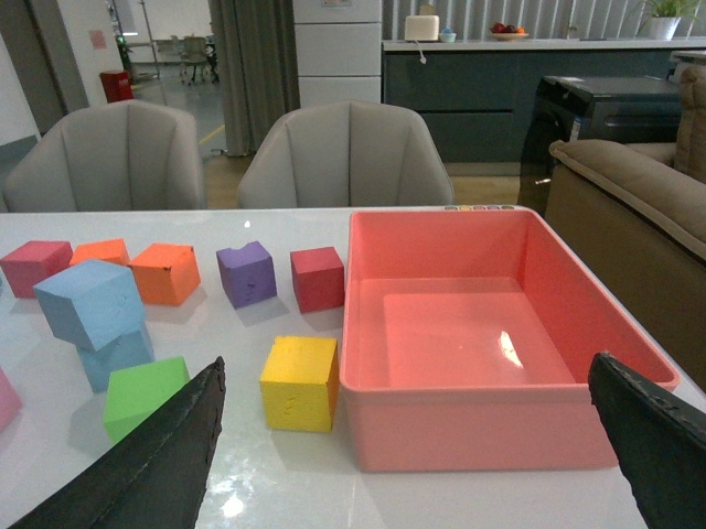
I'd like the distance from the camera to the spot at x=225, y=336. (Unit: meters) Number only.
0.539
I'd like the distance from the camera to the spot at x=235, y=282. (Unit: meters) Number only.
0.568
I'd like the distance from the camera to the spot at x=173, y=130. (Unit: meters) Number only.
1.043
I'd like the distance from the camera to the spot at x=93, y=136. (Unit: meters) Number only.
1.067
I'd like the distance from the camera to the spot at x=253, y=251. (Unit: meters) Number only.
0.590
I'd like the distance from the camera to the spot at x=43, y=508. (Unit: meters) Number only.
0.062
